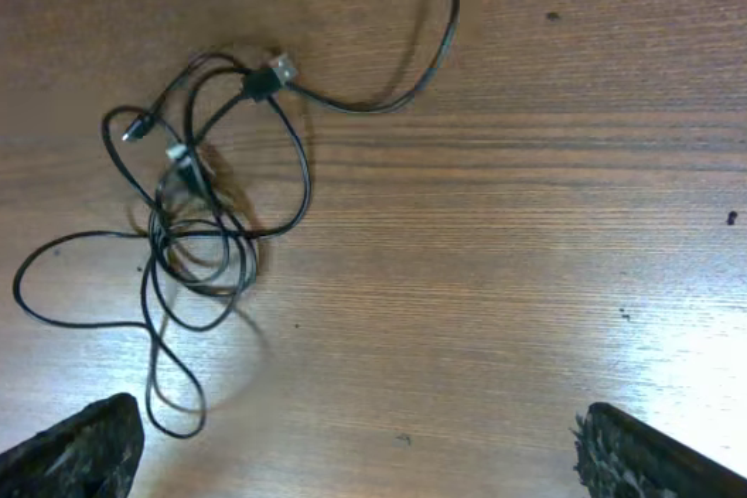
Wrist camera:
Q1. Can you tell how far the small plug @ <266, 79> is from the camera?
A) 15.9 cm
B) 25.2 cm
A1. B

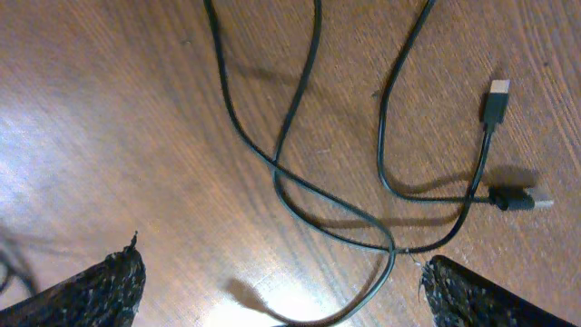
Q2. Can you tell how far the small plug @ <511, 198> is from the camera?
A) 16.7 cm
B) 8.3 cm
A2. A

